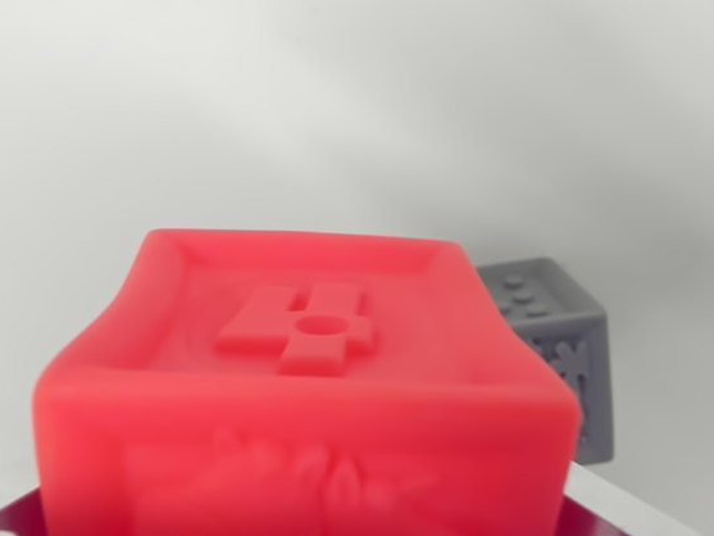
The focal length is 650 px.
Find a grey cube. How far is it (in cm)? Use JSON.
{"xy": [553, 313], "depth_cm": 20.6}
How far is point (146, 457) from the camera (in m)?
0.07
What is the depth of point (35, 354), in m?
0.26
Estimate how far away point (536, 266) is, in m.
0.24
